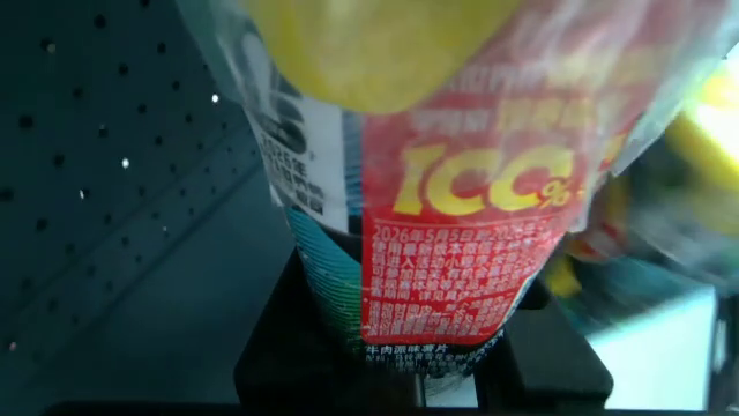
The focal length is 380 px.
Q1. Which is the more distant of the surface at (x=7, y=170) and the surface at (x=154, y=239)?
A1. the surface at (x=154, y=239)

Q2. Is it the surface at (x=193, y=305) or the surface at (x=166, y=126) that's farther from the camera?
A2. the surface at (x=193, y=305)

Q3. What is the depth value of the surface at (x=97, y=322), in centimeters? No need to be exact. Spell it out.
A3. twenty-five centimetres

Q4. In this picture, how far from the camera is the surface at (x=110, y=304), in centimeters? No need to be exact. Spell it out.
A4. twenty-five centimetres

Q5. Camera-to-surface at (x=217, y=218) range, in centimeters? No need to be exact. Spell it out.
A5. thirty centimetres

